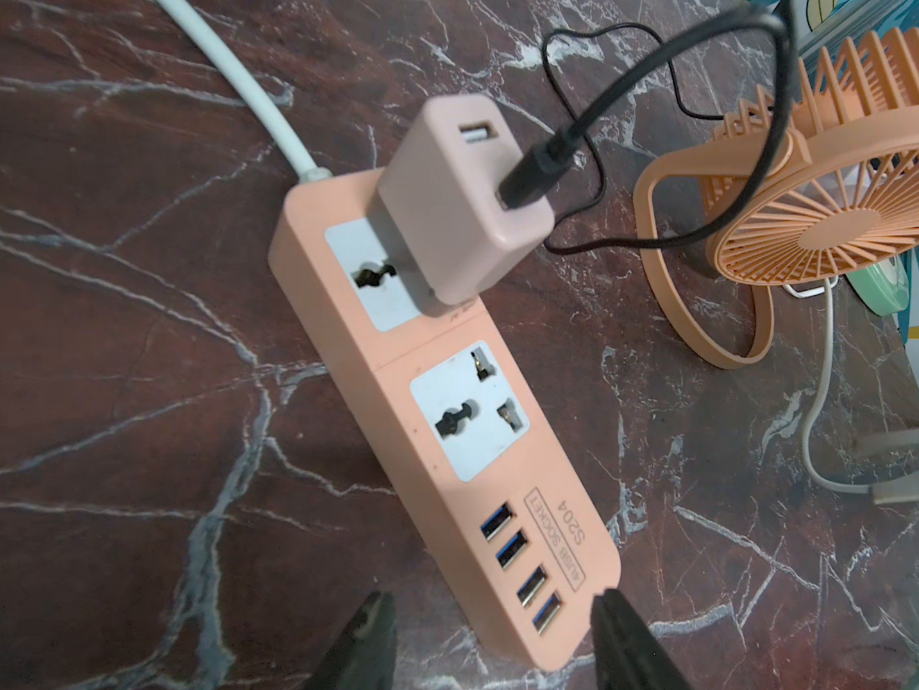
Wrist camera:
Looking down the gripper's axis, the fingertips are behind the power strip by 5 cm.
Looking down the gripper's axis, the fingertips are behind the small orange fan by 16 cm.
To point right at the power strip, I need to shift 2 cm to the left and 2 cm up.
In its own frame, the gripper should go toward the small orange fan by 19 cm to the right and 8 cm up.
